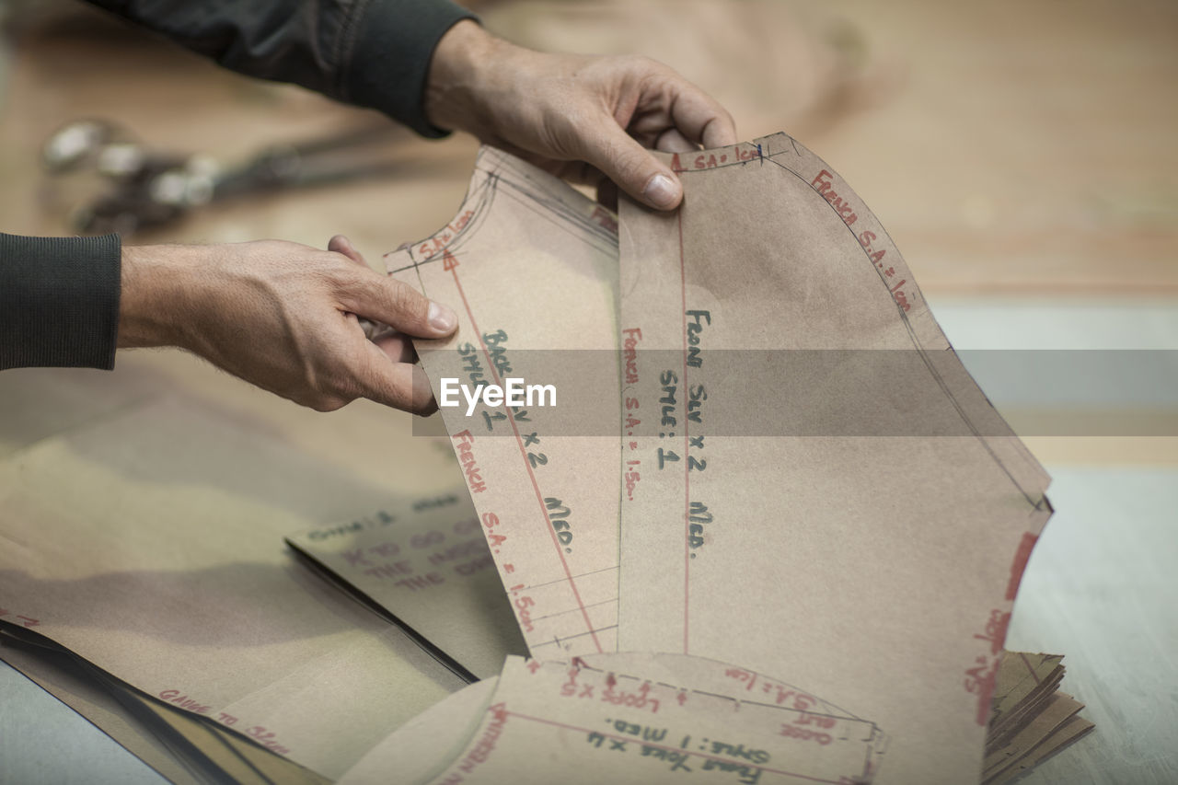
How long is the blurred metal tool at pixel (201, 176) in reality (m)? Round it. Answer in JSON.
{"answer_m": 0.30}

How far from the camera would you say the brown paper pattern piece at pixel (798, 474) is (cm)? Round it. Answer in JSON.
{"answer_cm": 59}

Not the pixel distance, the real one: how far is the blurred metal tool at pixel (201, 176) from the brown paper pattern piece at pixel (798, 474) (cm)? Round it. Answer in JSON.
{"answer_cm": 71}

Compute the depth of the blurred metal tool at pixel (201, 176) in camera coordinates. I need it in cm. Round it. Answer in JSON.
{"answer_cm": 112}

